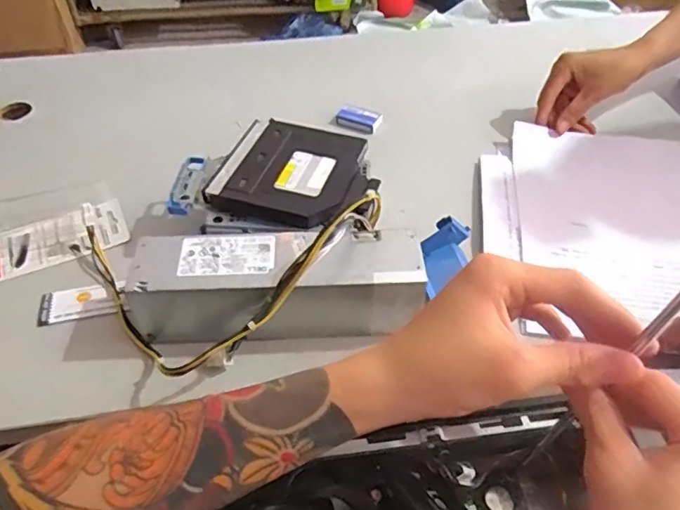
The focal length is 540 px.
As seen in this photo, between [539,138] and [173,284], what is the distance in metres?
0.469

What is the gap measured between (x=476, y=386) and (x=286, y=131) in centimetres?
40.8

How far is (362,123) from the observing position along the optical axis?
68.6cm

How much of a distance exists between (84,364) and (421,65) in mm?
721

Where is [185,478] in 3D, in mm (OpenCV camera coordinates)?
(-76, 110, 268)

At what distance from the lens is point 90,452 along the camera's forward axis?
273mm

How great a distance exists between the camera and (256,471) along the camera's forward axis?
0.273 meters

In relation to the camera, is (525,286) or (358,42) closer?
(525,286)

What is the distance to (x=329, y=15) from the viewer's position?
234.2cm

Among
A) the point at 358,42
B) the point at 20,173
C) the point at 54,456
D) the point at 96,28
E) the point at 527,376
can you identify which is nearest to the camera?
the point at 527,376

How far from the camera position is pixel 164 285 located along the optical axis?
43.2cm

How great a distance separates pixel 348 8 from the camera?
91.79 inches

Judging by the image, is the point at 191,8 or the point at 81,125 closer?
the point at 81,125

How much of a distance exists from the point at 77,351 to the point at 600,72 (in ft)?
2.085

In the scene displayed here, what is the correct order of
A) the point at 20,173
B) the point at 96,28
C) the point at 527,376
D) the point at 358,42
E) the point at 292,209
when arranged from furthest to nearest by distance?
the point at 96,28, the point at 358,42, the point at 20,173, the point at 292,209, the point at 527,376

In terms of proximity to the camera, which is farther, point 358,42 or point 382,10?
point 382,10

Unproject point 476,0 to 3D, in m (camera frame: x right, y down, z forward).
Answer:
(0.662, -1.233, 2.639)

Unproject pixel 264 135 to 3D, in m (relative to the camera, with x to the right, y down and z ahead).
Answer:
(-0.081, -0.127, 0.581)

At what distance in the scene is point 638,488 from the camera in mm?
229

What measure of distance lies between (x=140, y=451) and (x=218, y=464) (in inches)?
1.54

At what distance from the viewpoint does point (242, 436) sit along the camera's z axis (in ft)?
0.887

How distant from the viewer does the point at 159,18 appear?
2413 mm

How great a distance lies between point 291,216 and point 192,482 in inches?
10.98
